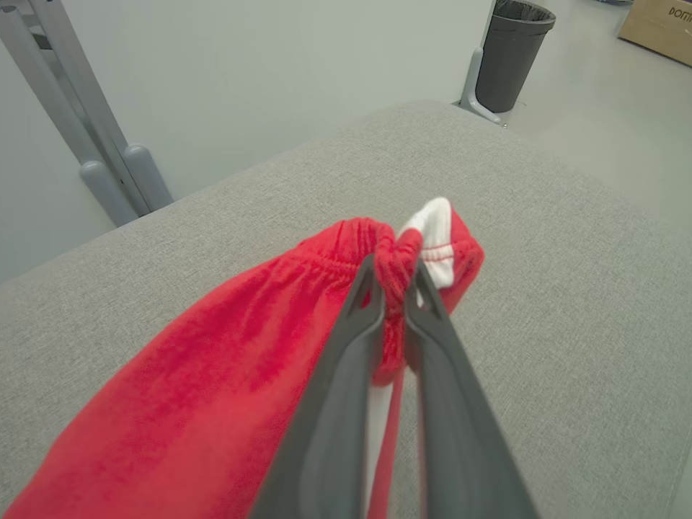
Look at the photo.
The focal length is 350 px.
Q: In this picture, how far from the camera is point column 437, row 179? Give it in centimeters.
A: About 40.6 cm.
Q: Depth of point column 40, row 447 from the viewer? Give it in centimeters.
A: About 22.6 cm.
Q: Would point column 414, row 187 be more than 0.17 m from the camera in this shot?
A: Yes.
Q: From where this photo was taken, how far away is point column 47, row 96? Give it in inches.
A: About 20.3 in.
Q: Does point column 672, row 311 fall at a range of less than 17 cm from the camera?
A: No.
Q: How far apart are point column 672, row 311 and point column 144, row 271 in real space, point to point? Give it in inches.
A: About 19.7 in.
